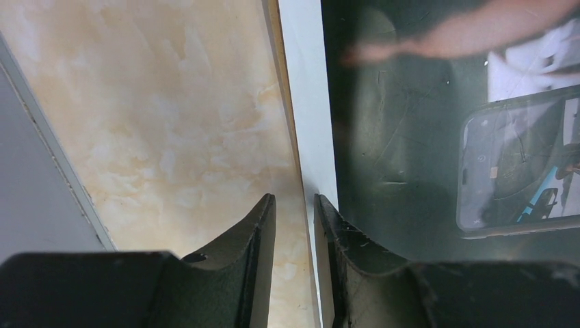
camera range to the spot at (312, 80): 0.129 m
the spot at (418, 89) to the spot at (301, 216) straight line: 0.085 m
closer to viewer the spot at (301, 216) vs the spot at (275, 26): the spot at (275, 26)
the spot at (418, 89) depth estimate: 0.127 m
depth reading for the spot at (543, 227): 0.145 m
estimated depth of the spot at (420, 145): 0.136 m
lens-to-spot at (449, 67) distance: 0.123 m
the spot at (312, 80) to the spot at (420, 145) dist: 0.058 m
